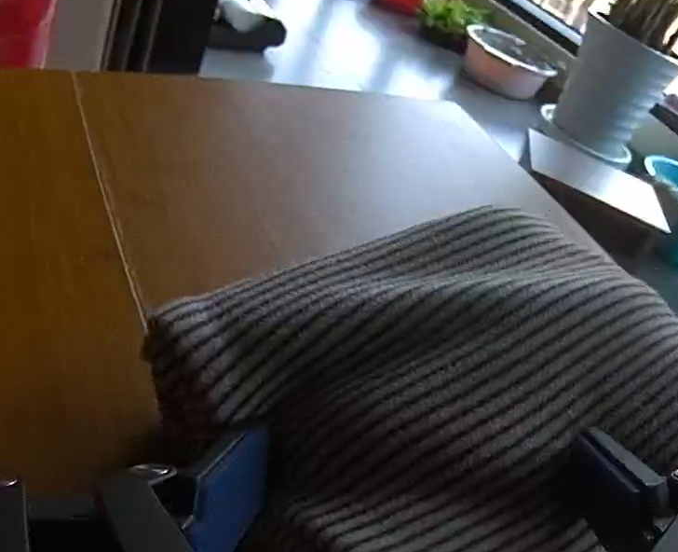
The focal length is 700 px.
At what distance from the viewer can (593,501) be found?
0.118 metres

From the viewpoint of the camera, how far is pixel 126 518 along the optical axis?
8.8 centimetres

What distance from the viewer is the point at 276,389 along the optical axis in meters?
0.143

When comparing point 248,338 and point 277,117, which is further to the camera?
point 277,117

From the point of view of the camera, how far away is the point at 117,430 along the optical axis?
0.191m

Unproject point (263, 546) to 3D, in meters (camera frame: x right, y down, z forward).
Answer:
(-0.016, 0.054, 0.132)

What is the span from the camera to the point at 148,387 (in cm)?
20.7

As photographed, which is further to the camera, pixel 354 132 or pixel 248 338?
pixel 354 132

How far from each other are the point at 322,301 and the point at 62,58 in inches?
31.32

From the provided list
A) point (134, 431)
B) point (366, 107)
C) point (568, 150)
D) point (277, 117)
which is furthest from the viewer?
point (568, 150)

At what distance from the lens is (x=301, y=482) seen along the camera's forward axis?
0.444ft

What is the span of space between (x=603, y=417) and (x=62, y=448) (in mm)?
140

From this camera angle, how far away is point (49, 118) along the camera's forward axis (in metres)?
0.301

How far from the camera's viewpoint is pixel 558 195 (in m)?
1.287

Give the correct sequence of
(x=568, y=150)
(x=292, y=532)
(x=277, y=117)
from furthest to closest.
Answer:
(x=568, y=150) → (x=277, y=117) → (x=292, y=532)

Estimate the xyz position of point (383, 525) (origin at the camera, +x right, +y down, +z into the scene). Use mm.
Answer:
(8, 48, 128)

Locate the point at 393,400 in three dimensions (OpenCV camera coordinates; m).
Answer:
(0.011, 0.025, 0.138)

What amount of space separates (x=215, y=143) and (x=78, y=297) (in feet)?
0.422

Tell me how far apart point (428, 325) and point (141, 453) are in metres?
0.095

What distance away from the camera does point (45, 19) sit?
0.529 metres

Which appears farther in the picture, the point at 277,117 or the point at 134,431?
the point at 277,117

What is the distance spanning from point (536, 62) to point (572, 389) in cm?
230.8

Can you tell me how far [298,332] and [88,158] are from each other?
7.24 inches
